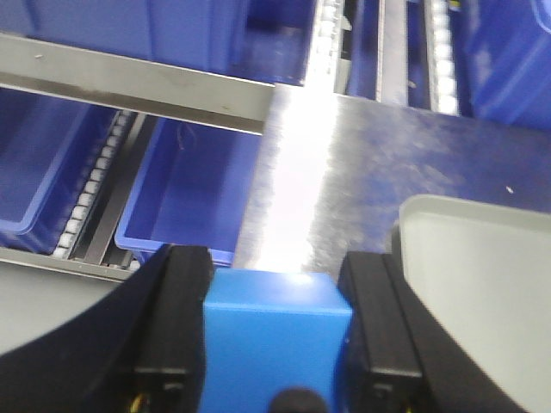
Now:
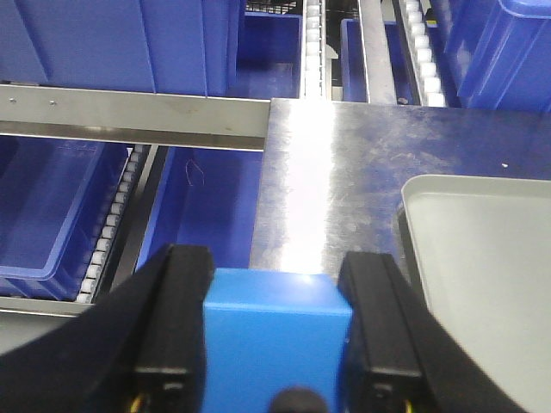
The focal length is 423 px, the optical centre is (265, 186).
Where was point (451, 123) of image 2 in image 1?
[460, 135]
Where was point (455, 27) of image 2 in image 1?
[481, 28]
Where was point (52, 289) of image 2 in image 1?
[28, 242]
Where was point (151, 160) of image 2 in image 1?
[143, 116]
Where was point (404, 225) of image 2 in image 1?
[397, 247]
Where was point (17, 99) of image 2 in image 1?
[2, 49]
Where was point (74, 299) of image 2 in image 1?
[51, 253]
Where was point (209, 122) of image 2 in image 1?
[206, 98]
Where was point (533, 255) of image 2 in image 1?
[525, 295]
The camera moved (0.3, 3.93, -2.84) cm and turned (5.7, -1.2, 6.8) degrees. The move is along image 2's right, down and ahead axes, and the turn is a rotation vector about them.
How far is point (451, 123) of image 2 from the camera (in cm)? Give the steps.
Same point in image 1: (460, 135)
Lens distortion: small
Without the rotation = (460, 135) rotated by (-5.7, 1.2, -6.8) degrees = (464, 154)
Disparity in y = 154 - 123 = 31 px
Pixels from centre = 154 - 186 = -32 px
Depth = (focal length * move down - pixels from centre * move ahead) / disparity = (423 * 3.93 - (-32) * (-2.84)) / 31 = (1662.39 - 90.88) / 31 = 1571.51 / 31 = 50.7 cm
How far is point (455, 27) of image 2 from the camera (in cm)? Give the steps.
Same point in image 1: (481, 28)
Lens distortion: small
Without the rotation = (481, 28) rotated by (-5.7, 1.2, -6.8) degrees = (467, 49)
Disparity in y = 49 - 27 = 22 px
Pixels from centre = 49 - 186 = -137 px
Depth = (focal length * move down - pixels from centre * move ahead) / disparity = (423 * 3.93 - (-137) * (-2.84)) / 22 = (1662.39 - 389.08) / 22 = 1273.31 / 22 = 57.9 cm
